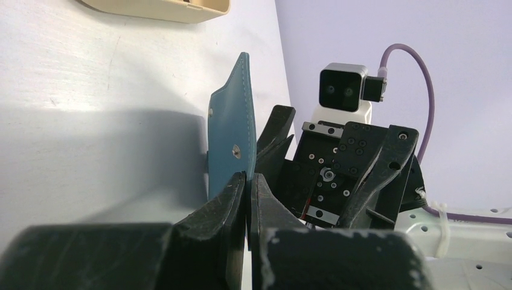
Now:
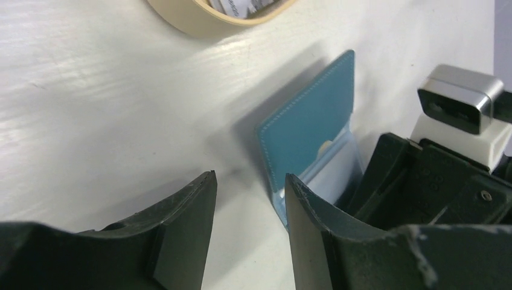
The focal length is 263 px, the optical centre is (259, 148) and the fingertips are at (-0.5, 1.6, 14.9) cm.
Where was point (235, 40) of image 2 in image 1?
[106, 20]
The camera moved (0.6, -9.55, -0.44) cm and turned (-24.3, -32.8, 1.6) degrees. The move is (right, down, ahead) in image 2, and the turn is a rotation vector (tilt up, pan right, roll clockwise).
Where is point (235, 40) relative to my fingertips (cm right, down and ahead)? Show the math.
Match in image 1: (106, 20)
Lens distortion: small
Corrected for the turn = (106, 20) rotated by (24.3, 32.8, -1.6) degrees = (247, -119)
Shift in y = -119 − 40 = -159 px
Pixels from centre = -119 − 148 = -267 px
Depth = (focal length × move down − pixels from centre × move ahead) ÷ shift = (263 × (-9.55) − (-267) × (-0.44)) ÷ (-159) = (-2511.65 − 117.48) ÷ (-159) = -2629.13 ÷ (-159) = 16.5 cm
Right of the camera = (x − centre x) × depth ÷ focal length = (235 − 259) × 16.5 ÷ 263 = -1.5 cm
Down from the camera = (y − centre y) × depth ÷ focal length = (40 − 148) × 16.5 ÷ 263 = -6.8 cm
Offset = (right, down, depth) − fingertips = (-1.5, -6.8, 16.5) − (-0.5, 1.6, 14.9) = (-1.0, -8.4, 1.6) cm
Between the fingers? no
